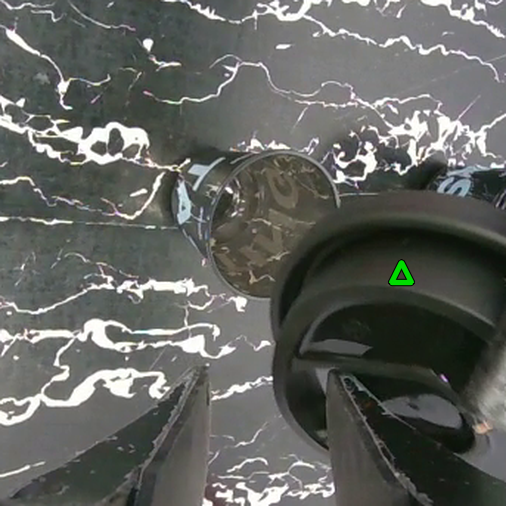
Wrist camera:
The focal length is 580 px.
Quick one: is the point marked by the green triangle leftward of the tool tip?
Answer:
No
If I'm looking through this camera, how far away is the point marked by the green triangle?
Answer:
11.3 cm
